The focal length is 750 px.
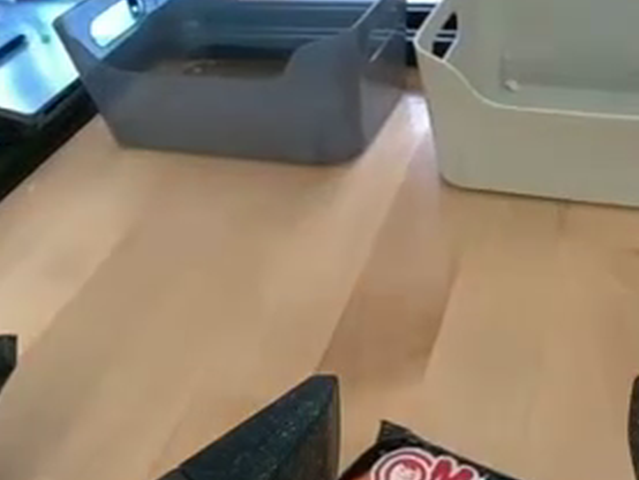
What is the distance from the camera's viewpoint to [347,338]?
344 mm

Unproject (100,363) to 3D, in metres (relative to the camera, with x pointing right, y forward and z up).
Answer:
(-0.100, 0.359, -0.058)

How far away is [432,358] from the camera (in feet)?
1.067

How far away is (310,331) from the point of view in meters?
0.352

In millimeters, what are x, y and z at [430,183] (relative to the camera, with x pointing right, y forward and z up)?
(65, 433, 33)

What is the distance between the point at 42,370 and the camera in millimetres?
361

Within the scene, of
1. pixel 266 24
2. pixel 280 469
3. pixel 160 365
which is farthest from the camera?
pixel 266 24

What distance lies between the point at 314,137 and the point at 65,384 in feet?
0.644

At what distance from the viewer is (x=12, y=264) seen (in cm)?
43.5

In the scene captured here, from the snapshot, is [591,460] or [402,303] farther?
[402,303]

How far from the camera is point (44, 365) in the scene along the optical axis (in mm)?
364

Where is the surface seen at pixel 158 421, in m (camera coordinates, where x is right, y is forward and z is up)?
(-0.067, 0.324, -0.077)

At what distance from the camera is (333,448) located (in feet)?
0.317

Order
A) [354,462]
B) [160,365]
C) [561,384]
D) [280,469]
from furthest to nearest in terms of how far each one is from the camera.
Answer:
1. [160,365]
2. [561,384]
3. [354,462]
4. [280,469]

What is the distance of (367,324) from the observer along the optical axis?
0.348 meters

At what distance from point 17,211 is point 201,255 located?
0.453ft

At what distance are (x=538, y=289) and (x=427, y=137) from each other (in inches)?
6.27

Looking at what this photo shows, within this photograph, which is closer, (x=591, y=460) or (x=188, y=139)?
(x=591, y=460)

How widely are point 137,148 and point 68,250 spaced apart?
105mm

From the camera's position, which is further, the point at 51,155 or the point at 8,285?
the point at 51,155

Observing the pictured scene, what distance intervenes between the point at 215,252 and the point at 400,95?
19.1 centimetres

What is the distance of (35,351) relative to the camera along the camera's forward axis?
0.373 meters

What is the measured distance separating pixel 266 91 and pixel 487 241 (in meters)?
0.157
